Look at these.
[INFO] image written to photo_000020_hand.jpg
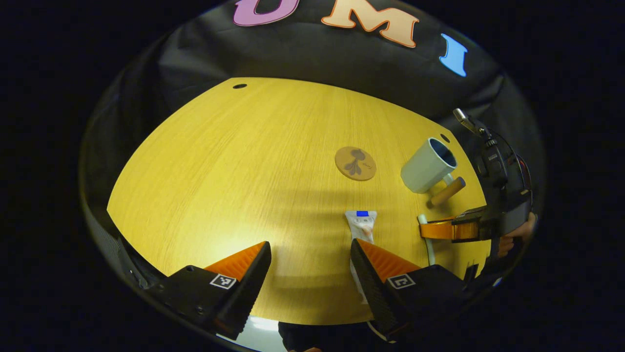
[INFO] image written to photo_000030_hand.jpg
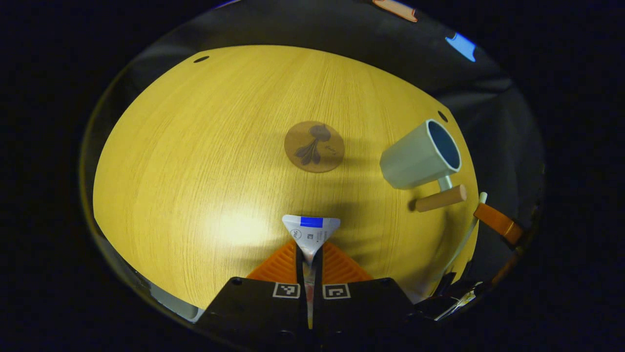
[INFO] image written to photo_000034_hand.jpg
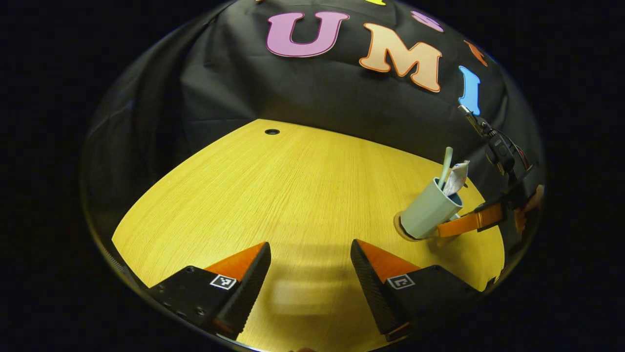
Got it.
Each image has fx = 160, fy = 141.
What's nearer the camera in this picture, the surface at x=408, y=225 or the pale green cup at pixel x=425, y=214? The pale green cup at pixel x=425, y=214
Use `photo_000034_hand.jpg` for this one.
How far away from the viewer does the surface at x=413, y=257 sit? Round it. 0.20 m
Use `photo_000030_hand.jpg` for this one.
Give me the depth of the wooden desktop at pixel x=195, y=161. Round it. 0.16 m
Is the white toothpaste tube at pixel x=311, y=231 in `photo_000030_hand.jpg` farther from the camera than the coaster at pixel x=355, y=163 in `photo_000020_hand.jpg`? No
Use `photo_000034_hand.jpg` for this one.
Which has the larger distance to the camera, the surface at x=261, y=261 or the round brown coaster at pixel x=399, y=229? The round brown coaster at pixel x=399, y=229
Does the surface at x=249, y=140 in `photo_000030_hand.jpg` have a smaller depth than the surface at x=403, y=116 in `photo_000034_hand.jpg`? Yes
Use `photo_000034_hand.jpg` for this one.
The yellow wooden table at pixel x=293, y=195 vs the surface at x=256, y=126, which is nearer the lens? The yellow wooden table at pixel x=293, y=195
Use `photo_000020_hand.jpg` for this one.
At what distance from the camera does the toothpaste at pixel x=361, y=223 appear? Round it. 0.20 m
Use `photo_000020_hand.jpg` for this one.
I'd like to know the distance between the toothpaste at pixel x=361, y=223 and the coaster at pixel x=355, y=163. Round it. 0.13 m
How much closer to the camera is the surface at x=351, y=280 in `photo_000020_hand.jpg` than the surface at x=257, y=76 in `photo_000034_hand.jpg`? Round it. 0.31 m
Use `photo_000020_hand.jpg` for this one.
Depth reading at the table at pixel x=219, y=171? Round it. 0.23 m
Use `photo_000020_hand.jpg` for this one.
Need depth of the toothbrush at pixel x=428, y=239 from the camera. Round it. 0.20 m
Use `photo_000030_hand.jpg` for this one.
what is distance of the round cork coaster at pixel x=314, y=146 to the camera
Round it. 0.20 m
